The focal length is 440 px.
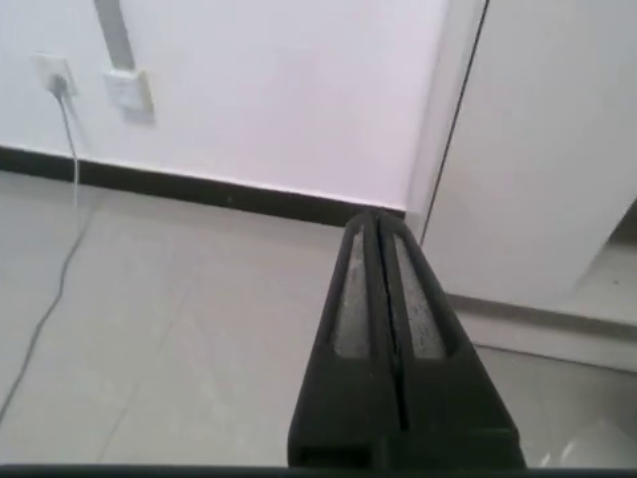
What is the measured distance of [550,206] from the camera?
430 millimetres

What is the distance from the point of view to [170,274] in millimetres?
694

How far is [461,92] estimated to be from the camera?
0.363 m

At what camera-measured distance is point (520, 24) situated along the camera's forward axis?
1.050ft

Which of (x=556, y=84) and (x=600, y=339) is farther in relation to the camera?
(x=600, y=339)

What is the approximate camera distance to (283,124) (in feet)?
2.160

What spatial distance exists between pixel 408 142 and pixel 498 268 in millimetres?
239

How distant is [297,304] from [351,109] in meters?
0.300

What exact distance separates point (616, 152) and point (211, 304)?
54.8 cm

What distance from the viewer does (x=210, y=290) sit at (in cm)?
67.5

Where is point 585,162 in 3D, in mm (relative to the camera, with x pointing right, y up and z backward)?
(250, 71, -388)

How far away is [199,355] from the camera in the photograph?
608 mm

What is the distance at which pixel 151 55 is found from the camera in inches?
24.73

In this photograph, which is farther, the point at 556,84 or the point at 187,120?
the point at 187,120

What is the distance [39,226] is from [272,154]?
0.423 m

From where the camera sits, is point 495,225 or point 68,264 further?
point 68,264

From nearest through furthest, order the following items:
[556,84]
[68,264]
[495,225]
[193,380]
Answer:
[556,84] → [495,225] → [193,380] → [68,264]

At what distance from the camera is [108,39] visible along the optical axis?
61.0 centimetres

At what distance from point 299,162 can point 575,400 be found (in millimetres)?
537

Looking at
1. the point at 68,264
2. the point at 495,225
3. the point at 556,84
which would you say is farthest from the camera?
the point at 68,264

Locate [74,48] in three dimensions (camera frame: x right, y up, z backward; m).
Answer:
(-0.355, 0.278, -0.644)

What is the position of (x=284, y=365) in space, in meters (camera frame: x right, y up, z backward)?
(-0.047, -0.176, -0.600)

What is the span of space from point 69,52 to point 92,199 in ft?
0.815
